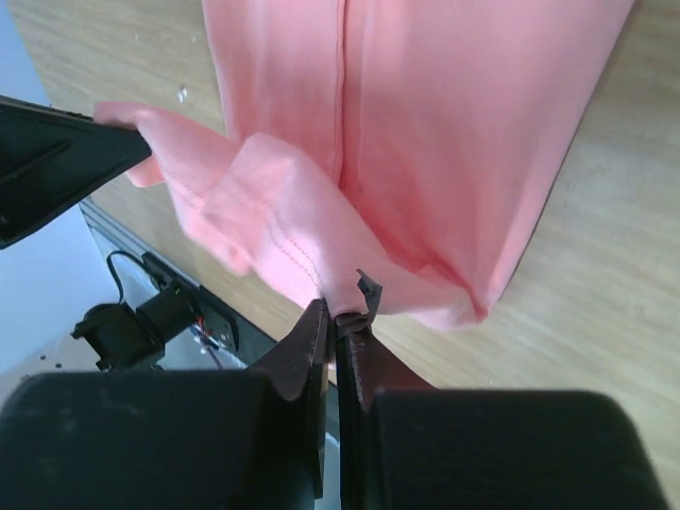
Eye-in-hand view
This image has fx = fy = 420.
In this photo, of the spot at pixel (290,479) and the spot at pixel (36,250), the one closer to the camera is the spot at pixel (290,479).
Checking the spot at pixel (68,270) against the spot at pixel (296,92), the farther from the camera turns out to be the spot at pixel (68,270).
Along the camera's viewing axis, the spot at pixel (626,294) is 192 millimeters out.
The distance between the camera and the spot at pixel (412,142) comes out to 216 millimeters.
The distance between the camera and the spot at pixel (451,102) comes out to 191 millimeters.
Between the spot at pixel (36,250) and the spot at pixel (412,142), the distance is 738 millimeters.
As the crow flies, the spot at pixel (451,102) to the spot at pixel (290,479) is 178 millimeters.
